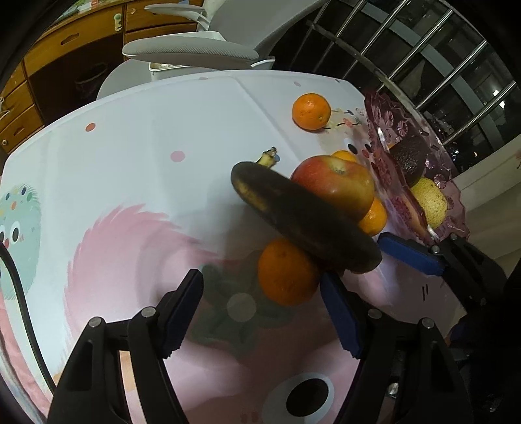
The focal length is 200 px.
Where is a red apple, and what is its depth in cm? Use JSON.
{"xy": [335, 184], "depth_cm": 12.5}
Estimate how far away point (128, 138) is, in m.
0.144
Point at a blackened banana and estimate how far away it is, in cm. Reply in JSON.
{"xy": [302, 222], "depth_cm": 10.1}
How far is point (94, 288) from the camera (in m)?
0.099
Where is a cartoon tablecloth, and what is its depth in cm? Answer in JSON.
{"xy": [146, 156], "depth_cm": 14.5}
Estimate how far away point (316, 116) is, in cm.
19.3
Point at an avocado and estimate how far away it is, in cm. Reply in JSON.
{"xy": [406, 158], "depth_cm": 18.5}
